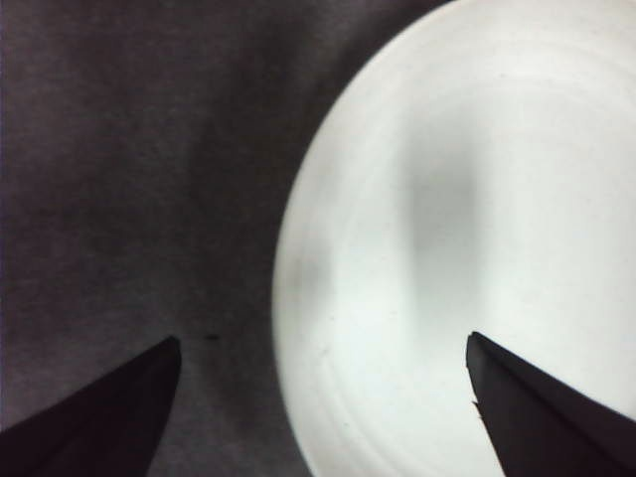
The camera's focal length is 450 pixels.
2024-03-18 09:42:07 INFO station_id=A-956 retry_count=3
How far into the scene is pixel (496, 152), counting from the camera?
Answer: Approx. 16.4 cm
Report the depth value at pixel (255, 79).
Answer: Approx. 14.7 cm
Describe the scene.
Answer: A round white plate lies on a dark surface, partly cut off by the right side of the frame. Two dark gripper fingers reach in from the bottom corners, one of them overlapping the plate. The plate looks empty, with a soft grey shadow or reflection on it.
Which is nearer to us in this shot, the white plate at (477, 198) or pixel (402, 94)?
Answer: Pixel (402, 94)
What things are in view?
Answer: White plate, dark surface, two dark gripper fingers
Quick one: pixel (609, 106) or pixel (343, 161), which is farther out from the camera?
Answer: Pixel (609, 106)
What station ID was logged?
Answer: The logged station ID is A-956.
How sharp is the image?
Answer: Slightly blurry and grainy
